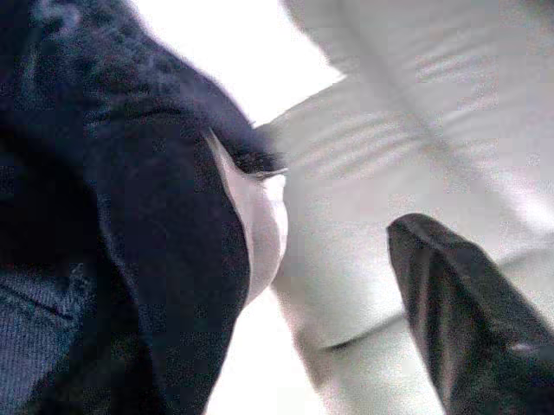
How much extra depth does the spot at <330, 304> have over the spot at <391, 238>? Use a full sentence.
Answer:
Behind the spot at <391, 238>, at a greater camera distance, sits the spot at <330, 304>, by 250 mm.
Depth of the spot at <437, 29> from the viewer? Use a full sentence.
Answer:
The spot at <437, 29> appears at a camera distance of 487 mm.
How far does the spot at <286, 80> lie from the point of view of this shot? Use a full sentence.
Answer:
The range from the camera to the spot at <286, 80> is 427 mm.
